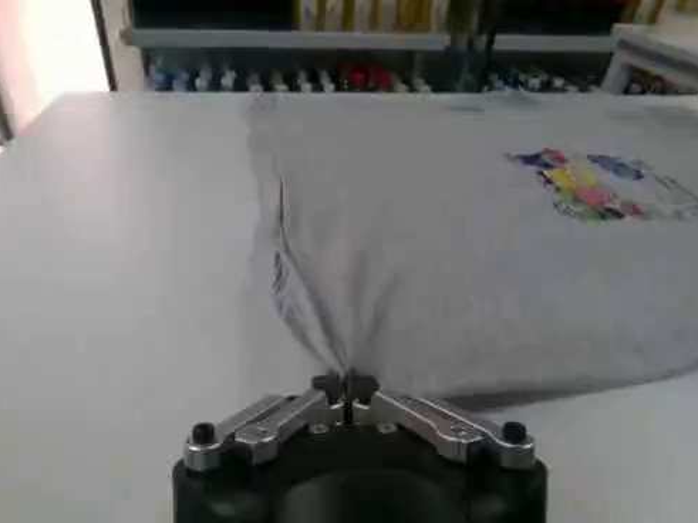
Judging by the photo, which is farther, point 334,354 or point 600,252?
point 600,252

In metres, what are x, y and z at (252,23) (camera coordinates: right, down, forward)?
(-0.258, -0.630, 1.228)

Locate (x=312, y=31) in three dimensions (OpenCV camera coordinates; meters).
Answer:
(-0.101, -0.613, 1.253)

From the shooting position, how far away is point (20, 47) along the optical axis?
64.54 inches

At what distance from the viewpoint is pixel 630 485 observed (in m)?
0.219

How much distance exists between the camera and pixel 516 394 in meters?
0.255

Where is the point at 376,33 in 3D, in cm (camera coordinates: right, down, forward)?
(7.1, -62.0, 128.7)

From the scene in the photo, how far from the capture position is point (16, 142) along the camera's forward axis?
45.3cm

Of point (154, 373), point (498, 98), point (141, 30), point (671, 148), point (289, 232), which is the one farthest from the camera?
point (141, 30)

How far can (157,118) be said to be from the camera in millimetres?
528

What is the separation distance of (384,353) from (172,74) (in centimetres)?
138.2

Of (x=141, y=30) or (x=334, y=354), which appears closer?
(x=334, y=354)

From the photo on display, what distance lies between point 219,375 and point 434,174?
0.296 meters

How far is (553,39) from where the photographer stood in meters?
1.372

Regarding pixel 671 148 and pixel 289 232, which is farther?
pixel 671 148

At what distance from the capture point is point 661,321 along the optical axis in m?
0.308

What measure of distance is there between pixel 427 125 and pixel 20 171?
1.395ft

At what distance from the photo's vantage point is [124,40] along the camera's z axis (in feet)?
3.875

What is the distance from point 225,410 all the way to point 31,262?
0.191 meters

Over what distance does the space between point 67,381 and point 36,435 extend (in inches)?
1.24

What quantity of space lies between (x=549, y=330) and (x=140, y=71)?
4.963 feet

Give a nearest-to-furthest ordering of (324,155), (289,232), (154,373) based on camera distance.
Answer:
(154,373) < (289,232) < (324,155)

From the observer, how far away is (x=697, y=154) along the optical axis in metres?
0.541
